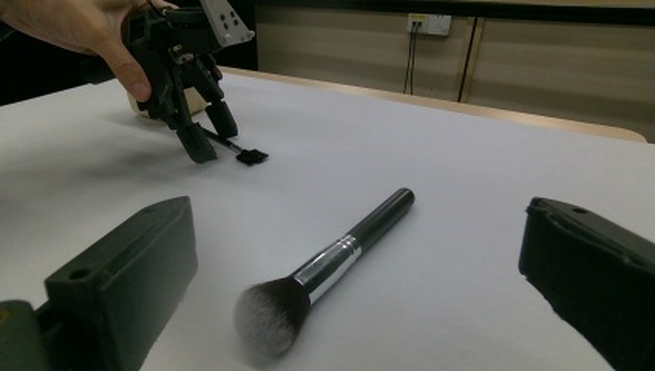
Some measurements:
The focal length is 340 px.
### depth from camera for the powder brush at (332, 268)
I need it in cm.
Around 20.1 centimeters

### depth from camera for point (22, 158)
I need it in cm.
Around 34.3 centimeters

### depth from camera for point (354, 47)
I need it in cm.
Around 153.0 centimeters

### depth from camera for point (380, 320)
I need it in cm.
Around 18.6 centimeters

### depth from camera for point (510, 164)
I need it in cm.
Around 32.7 centimeters

